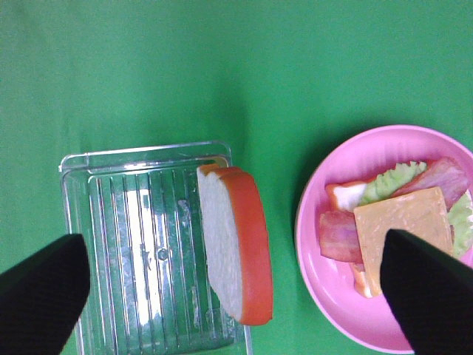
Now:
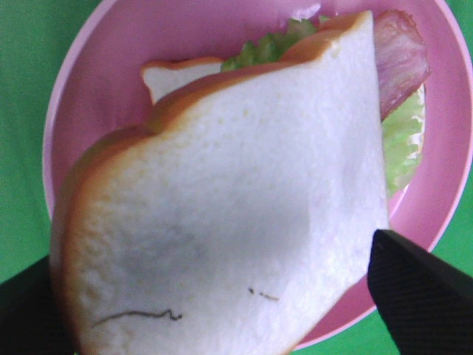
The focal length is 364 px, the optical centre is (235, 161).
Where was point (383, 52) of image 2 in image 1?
[443, 175]
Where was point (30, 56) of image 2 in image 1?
[278, 185]
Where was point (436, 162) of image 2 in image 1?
out of view
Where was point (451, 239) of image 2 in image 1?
out of view
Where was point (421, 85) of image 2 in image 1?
[467, 190]
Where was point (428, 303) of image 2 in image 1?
on the gripper
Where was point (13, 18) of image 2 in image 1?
[273, 170]
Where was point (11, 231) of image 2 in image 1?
hidden
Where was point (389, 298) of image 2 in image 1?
on the gripper
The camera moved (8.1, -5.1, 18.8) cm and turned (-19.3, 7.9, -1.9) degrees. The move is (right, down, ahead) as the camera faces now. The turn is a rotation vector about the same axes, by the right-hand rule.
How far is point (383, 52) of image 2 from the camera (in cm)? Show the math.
Same point in image 1: (443, 175)
Lens distortion: small
Corrected for the turn = (443, 175) rotated by (19.3, -7.9, 1.9) degrees = (389, 58)
Disparity in x = 389 - 383 = 6 px, too small to triangulate
Estimated depth ~ 16.1 cm
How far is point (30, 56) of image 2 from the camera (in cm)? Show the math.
Same point in image 1: (278, 185)
Lens distortion: small
Corrected for the turn = (278, 185) rotated by (19.3, -7.9, 1.9) degrees = (229, 61)
Disparity in x = 229 - 30 = 199 px
Pixels from centre = 229 - 235 = -6 px
Depth = (focal length * move right - pixels from centre * move ahead) / disparity = (364 * 8.1 - (-6) * 18.8) / 199 = (2948.4 - (-112.8)) / 199 = 3061.2 / 199 = 15.4 cm
